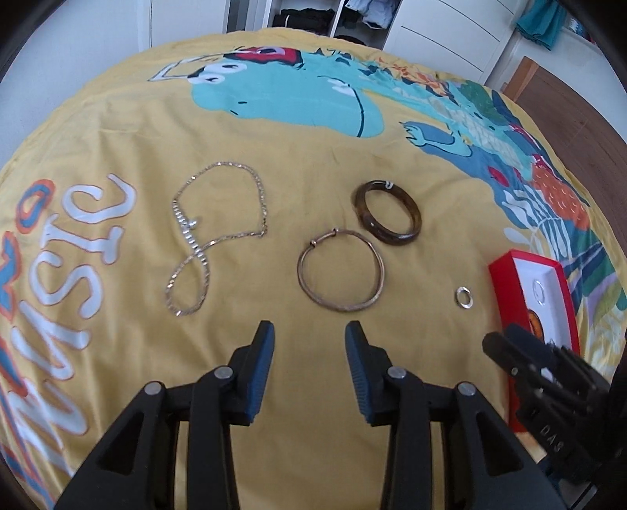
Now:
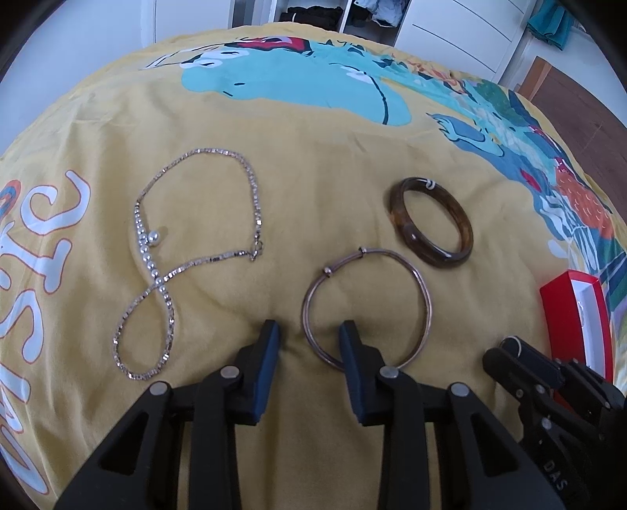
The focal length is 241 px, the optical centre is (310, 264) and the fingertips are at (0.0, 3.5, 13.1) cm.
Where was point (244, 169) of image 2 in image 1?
[254, 178]
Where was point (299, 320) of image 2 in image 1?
[295, 274]
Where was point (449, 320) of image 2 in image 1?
[399, 281]
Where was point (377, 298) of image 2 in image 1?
[346, 262]
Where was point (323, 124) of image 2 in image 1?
[309, 141]
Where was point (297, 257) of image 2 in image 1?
[291, 235]
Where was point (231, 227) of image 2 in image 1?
[246, 216]
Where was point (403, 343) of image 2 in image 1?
[366, 292]
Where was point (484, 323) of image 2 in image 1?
[430, 285]
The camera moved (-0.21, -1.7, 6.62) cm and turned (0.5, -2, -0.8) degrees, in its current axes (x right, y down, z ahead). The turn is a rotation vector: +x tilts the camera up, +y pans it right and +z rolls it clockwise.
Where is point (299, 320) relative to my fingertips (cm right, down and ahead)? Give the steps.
Match in image 1: (295, 274)
Lens distortion: small
Corrected for the turn = (295, 274) rotated by (-0.5, 2, 0.8) degrees = (303, 276)
Shift in y = 276 − 320 = -44 px
Pixels from centre = 276 − 264 = 12 px
Depth = (focal length × move down − pixels from centre × move ahead) / shift = (241 × (-1.7) − 12 × 6.62) / (-44) = (-409.7 − 79.44) / (-44) = -489.14 / (-44) = 11.1 cm
Right of the camera = (x − centre x) × depth / focal length = (299 − 310) × 11.1 / 241 = -0.5 cm
Down from the camera = (y − centre y) × depth / focal length = (320 − 264) × 11.1 / 241 = 2.6 cm
Offset = (right, down, depth) − fingertips = (-0.5, 2.6, 11.1) − (0.0, 3.5, 13.1) = (-0.5, -0.9, -2.0) cm
Would closing now pinch that exact spot? maybe
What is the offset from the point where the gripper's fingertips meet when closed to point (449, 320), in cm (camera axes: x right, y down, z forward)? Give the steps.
Match in image 1: (399, 281)
Lens distortion: too large to triangulate
Depth ≈ 12.1 cm
Right of the camera ≈ 8.1 cm
Down from the camera ≈ 3.3 cm
Offset = (right, down, depth) − fingertips = (8.1, 3.3, 12.1) − (0.0, 3.5, 13.1) = (8.1, -0.2, -1.0) cm
Would closing now pinch that exact spot? no
